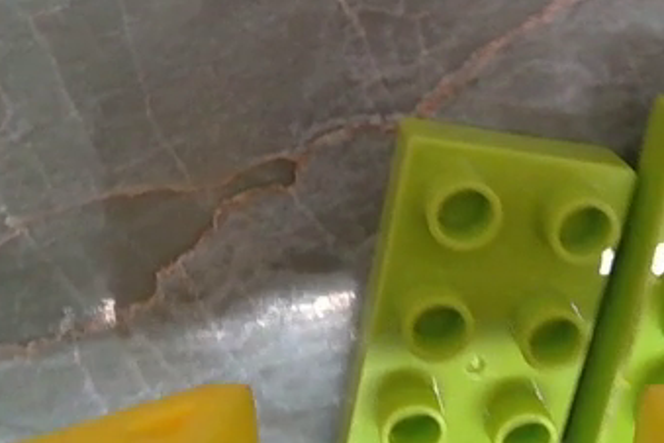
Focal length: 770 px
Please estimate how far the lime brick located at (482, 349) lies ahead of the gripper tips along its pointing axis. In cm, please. Something like 1.4 centimeters.
